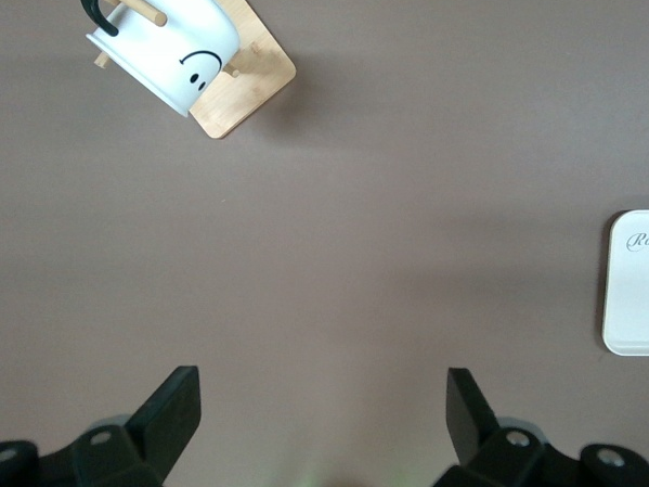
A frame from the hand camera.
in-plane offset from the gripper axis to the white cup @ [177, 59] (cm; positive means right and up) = (-13, 18)
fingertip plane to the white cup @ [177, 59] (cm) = 18
